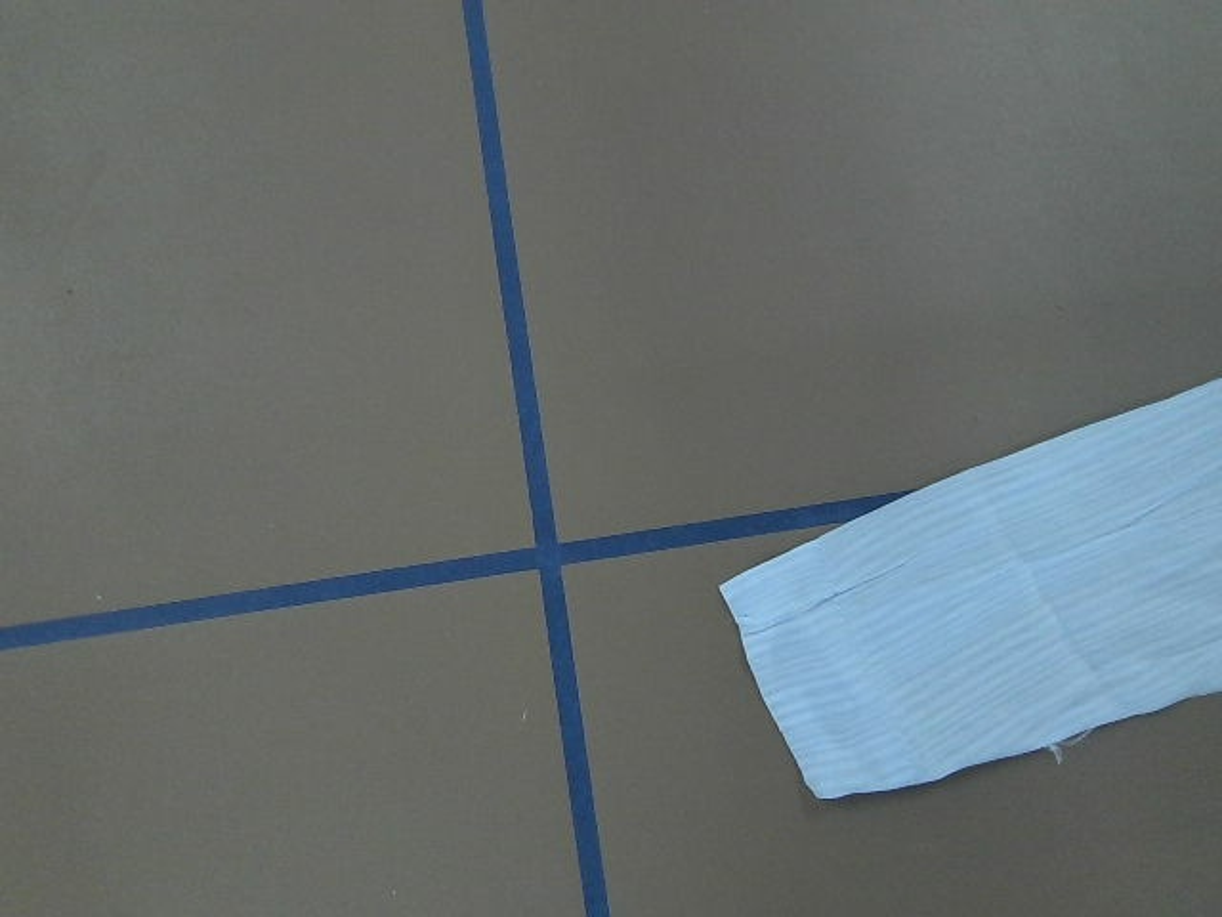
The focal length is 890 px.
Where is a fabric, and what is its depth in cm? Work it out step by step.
Location: (1028, 602)
Edge pixels: (966, 472), (1062, 738)
Size in pixels = sqrt((1062 - 966)^2 + (738 - 472)^2) = 283 px
Physical size ≈ 12.1 cm
Depth = focal length * physical size / size in pixels = 890 * 12.1 / 283 = 38.1 cm
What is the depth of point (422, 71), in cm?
44.0
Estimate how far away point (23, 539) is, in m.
0.40
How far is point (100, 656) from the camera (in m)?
0.39
